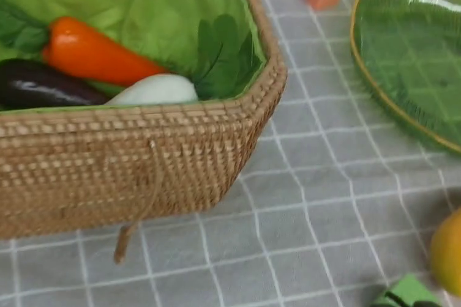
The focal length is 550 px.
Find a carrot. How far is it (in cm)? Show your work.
Location: (81, 52)
Edge pixels: (91, 79), (113, 40)
Apparent size = sqrt((113 - 91)**2 + (79 - 40)**2) = 45 px
Physical size ~ 3.6 cm
Distance from the camera = focal length * physical size / apparent size = 550 * 3.6 / 45 = 44.0 cm
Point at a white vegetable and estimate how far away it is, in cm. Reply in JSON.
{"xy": [163, 88], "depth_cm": 39.4}
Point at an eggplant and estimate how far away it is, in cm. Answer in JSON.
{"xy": [24, 84], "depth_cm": 42.6}
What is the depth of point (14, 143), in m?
0.328
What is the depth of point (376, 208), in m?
0.506
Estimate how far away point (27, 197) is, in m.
0.380
